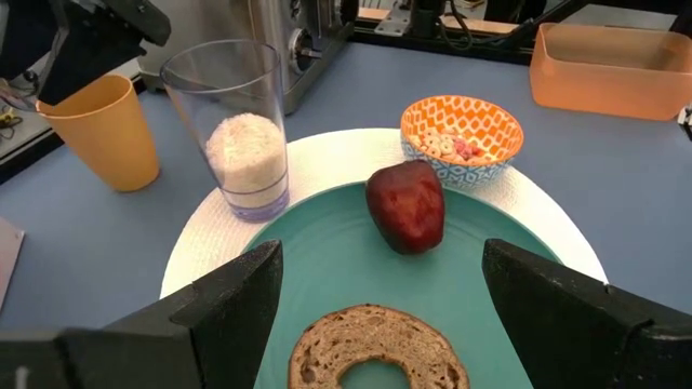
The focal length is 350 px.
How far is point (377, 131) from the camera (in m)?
0.447
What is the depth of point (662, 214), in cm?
34.8
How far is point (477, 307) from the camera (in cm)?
26.9
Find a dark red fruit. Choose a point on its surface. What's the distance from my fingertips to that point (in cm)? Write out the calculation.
Where the fingertips would meet: at (381, 260), depth ≈ 11.0 cm
Dark red fruit: at (408, 205), depth ≈ 26.5 cm
Ahead = object depth - fingertip depth = 26.5 - 11.0 = 15.5 cm
Right of the fingertips ≈ 3.5 cm
Down from the fingertips ≈ -1.4 cm
Total distance = √(ahead² + right² + down²) = √(15.5² + 3.5² + (-1.4)²) = 16.0 cm
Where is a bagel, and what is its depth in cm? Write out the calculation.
Position in the image: (377, 354)
Edge pixels: (295, 346), (450, 346)
Apparent size = 450 - 295 = 155 px
Real size ≈ 10.0 cm
Distance from the camera = focal length × real size / apparent size = 350 × 10.0 / 155 = 22.6 cm
